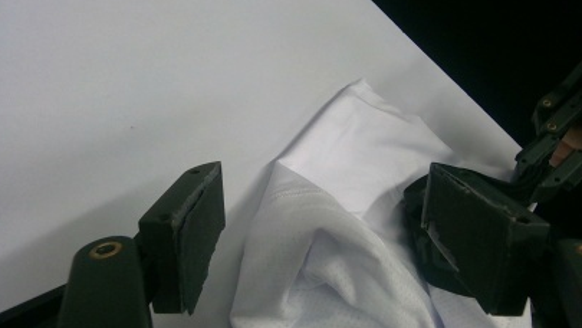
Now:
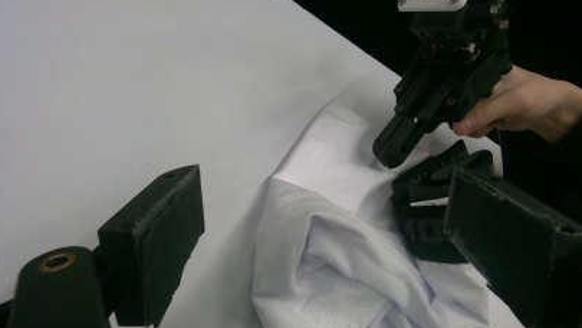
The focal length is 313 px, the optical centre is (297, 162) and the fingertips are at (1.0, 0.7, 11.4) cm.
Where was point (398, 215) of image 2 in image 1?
[409, 227]
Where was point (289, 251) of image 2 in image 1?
[284, 267]
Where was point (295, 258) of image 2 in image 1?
[289, 276]
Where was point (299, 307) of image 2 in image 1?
out of view
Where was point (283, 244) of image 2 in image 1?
[277, 255]
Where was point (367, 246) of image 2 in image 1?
[380, 274]
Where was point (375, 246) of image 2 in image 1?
[389, 275]
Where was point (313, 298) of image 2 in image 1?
[306, 321]
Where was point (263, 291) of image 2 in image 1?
[245, 310]
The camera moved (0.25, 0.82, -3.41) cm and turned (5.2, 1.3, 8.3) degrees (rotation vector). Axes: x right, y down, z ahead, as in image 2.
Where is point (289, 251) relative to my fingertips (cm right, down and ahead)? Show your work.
Match in image 1: (284, 267)
Lens distortion: small
Corrected for the turn = (284, 267) rotated by (-5.2, -1.3, -8.3) degrees = (294, 301)
Parallax in y = 301 − 251 = 50 px
Pixels from centre = 301 − 162 = 139 px
Depth = (focal length × move down − pixels from centre × move ahead) / parallax = (313 × 0.82 − 139 × (-3.41)) / 50 = (256.66 − (-473.99)) / 50 = 730.65 / 50 = 14.6 cm
Right of the camera = (x − centre x) × depth / focal length = (289 − 297) × 14.6 / 313 = -0.4 cm
Down from the camera = (y − centre y) × depth / focal length = (251 − 162) × 14.6 / 313 = 4.2 cm
Offset = (right, down, depth) − fingertips = (-0.4, 4.2, 14.6) − (1.0, 0.7, 11.4) = (-1.4, 3.5, 3.2) cm
If I closed now, would that point be between the fingertips? no
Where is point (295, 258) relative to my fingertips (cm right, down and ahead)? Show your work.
Match in image 1: (289, 276)
Lens distortion: small
Corrected for the turn = (289, 276) rotated by (-5.2, -1.3, -8.3) degrees = (301, 310)
Parallax in y = 310 − 258 = 52 px
Pixels from centre = 310 − 162 = 148 px
Depth = (focal length × move down − pixels from centre × move ahead) / parallax = (313 × 0.82 − 148 × (-3.41)) / 52 = (256.66 − (-504.68)) / 52 = 761.34 / 52 = 14.6 cm
Right of the camera = (x − centre x) × depth / focal length = (295 − 297) × 14.6 / 313 = -0.1 cm
Down from the camera = (y − centre y) × depth / focal length = (258 − 162) × 14.6 / 313 = 4.5 cm
Offset = (right, down, depth) − fingertips = (-0.1, 4.5, 14.6) − (1.0, 0.7, 11.4) = (-1.1, 3.8, 3.2) cm
If I closed now, would that point be between the fingertips? no
